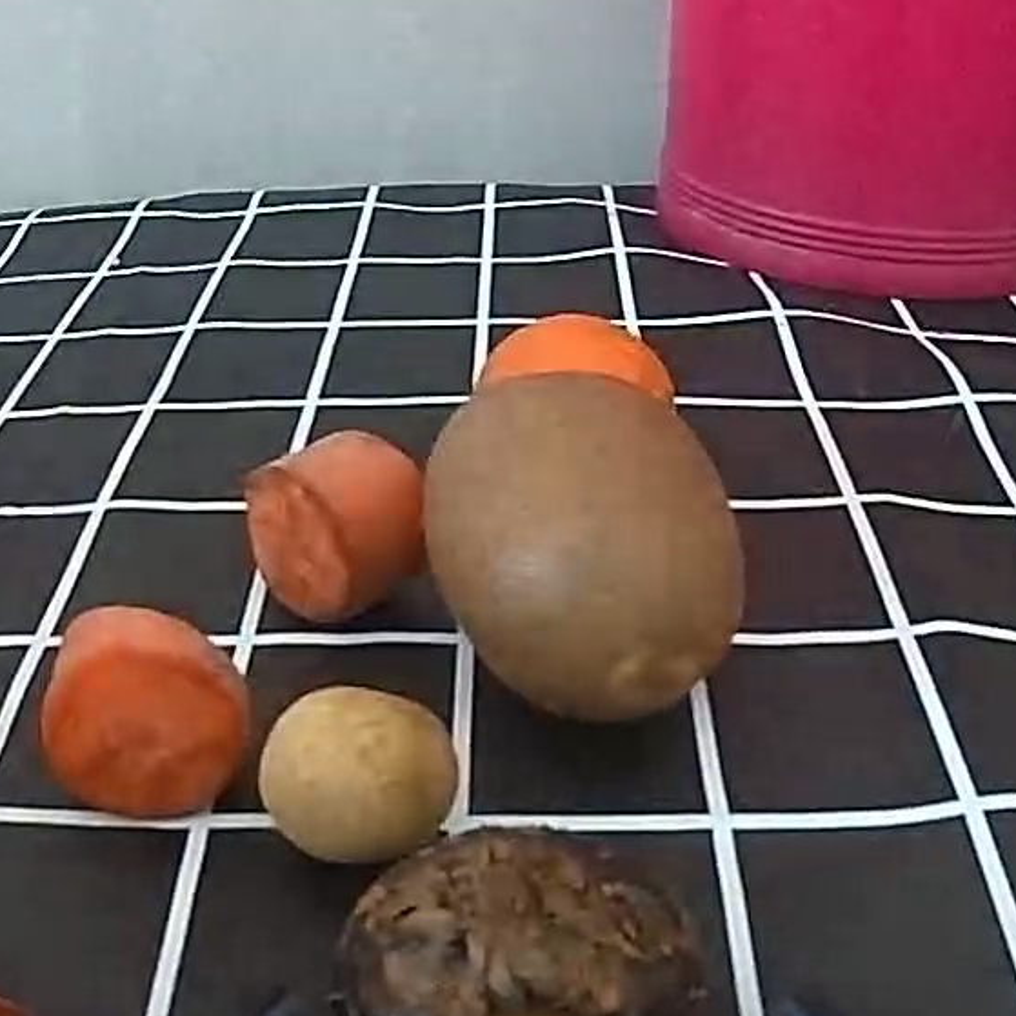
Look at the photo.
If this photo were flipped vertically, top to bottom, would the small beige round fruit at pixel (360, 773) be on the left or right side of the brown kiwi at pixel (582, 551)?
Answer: left
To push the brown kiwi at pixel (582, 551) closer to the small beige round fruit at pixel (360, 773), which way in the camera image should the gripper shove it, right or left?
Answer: left
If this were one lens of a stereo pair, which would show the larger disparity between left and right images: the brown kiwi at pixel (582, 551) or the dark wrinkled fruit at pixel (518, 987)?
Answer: the dark wrinkled fruit
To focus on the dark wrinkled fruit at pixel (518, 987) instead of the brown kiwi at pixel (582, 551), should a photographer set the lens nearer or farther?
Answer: nearer
